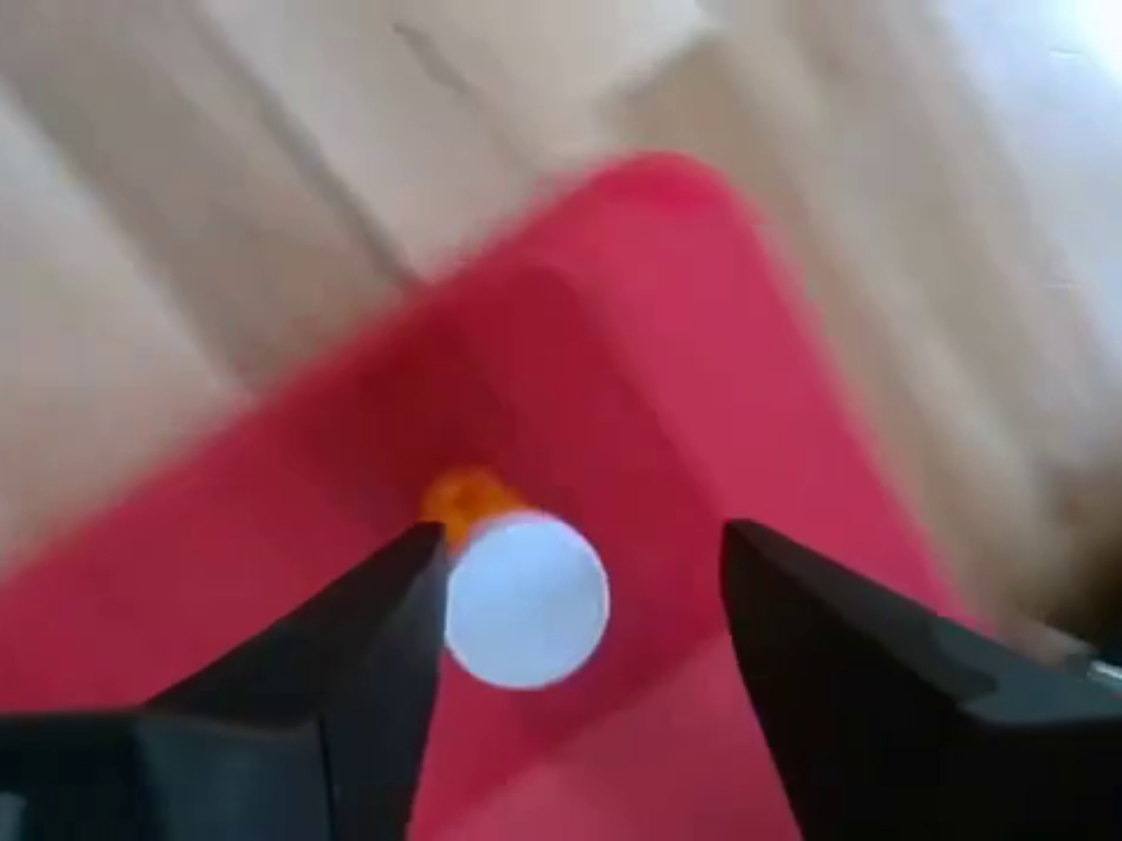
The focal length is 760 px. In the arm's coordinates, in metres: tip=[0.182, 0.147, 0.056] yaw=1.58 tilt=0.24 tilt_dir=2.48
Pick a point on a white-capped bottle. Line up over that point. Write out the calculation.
White-capped bottle: at (524, 599)
Where the gripper would land: (595, 548)
Error right in the image ~ -0.011 m
Error up in the image ~ -0.006 m
Image right, in the arm's axes = (cos(yaw), sin(yaw)) = (cos(1.58), sin(1.58)) = (-0.009, 1.000)
Image up, in the arm's axes = (-sin(yaw), cos(yaw)) = (-1.000, -0.009)
Move = error right * image right + error up * image up = -0.011 * (-0.009, 1.000) + (-0.006) * (-1.000, -0.009) = (0.006, -0.011) m
Target = tip + move = (0.182, 0.147) + (0.006, -0.011) = (0.188, 0.136) m
Distance to move = sqrt(0.006**2 + (-0.011)**2) = 0.013 m
Lined up before moving (within 0.02 m)? 0.013 < 0.02, so yes
